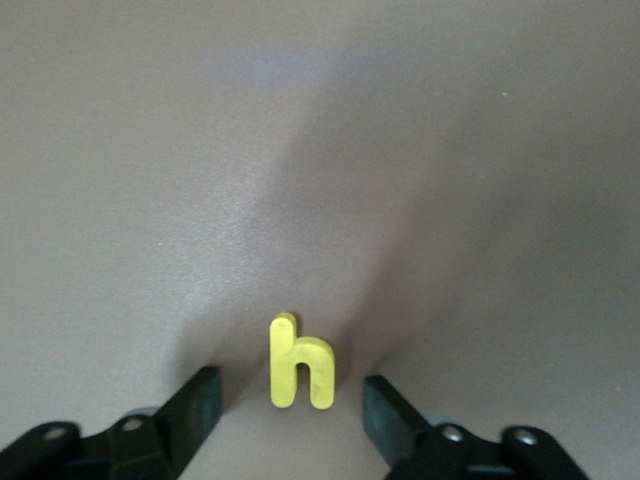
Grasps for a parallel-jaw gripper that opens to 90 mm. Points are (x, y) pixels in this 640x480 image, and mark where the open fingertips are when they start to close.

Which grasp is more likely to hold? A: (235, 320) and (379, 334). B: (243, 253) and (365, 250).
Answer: A

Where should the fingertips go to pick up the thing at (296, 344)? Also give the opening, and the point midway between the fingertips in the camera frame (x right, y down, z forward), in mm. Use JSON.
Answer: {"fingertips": [[245, 353], [365, 357]], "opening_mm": 44, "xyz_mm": [-7, 42, 143]}

